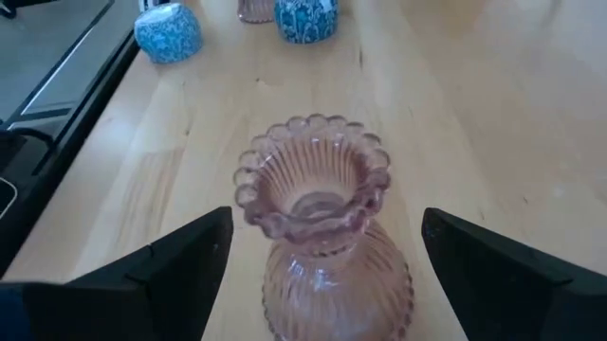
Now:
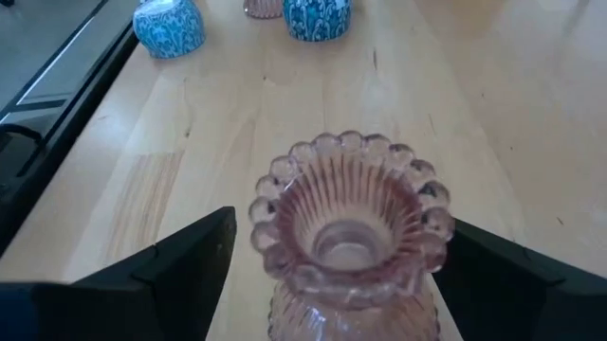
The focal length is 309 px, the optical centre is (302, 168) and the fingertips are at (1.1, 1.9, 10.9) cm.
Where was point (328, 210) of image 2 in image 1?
[303, 183]
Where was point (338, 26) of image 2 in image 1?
[326, 28]
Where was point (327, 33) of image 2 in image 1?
[316, 35]
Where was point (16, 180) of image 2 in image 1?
[32, 178]
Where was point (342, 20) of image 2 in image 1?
[330, 22]
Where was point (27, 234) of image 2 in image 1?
[43, 228]
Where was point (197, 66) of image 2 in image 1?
[196, 70]
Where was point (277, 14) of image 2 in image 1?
[269, 19]
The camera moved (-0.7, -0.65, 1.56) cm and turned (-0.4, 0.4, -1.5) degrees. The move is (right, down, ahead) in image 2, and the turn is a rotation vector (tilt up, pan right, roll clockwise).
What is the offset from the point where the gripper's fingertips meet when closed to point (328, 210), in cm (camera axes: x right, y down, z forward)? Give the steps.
Same point in image 1: (303, 183)
Lens distortion: small
Corrected for the turn = (303, 183) rotated by (0.4, -0.4, 1.5) degrees = (300, 181)
Shift in y = 181 - 210 = -29 px
Pixels from centre = 181 - 168 = 13 px
Depth = (focal length * move down - pixels from centre * move ahead) / shift = (309 * (-0.65) - 13 * 1.56) / (-29) = (-200.85 - 20.28) / (-29) = -221.13 / (-29) = 7.6 cm
Right of the camera = (x - centre x) * depth / focal length = (328 - 302) * 7.6 / 309 = 0.6 cm
Down from the camera = (y - centre y) * depth / focal length = (210 - 168) * 7.6 / 309 = 1.0 cm
Offset = (right, down, depth) - fingertips = (0.6, 1.0, 7.6) - (1.1, 1.9, 10.9) = (-0.5, -0.9, -3.3) cm
Is that point where the fingertips would close? no
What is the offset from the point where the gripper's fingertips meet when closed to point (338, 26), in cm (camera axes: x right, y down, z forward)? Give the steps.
Same point in image 1: (326, 28)
Lens distortion: small
Corrected for the turn = (326, 28) rotated by (0.4, -0.4, 1.5) degrees = (328, 26)
Shift in x = 328 - 338 = -10 px
Pixels from centre = 328 - 302 = 26 px
Depth = (focal length * move right - pixels from centre * move ahead) / shift = (309 * (-0.7) - 26 * 1.56) / (-10) = (-216.3 - 40.56) / (-10) = -256.86 / (-10) = 25.7 cm
Right of the camera: about 3.0 cm
Down from the camera: about -12.0 cm
Offset = (right, down, depth) - fingertips = (3.0, -12.0, 25.7) - (1.1, 1.9, 10.9) = (1.9, -13.9, 14.8) cm
Is that point where the fingertips would close? no
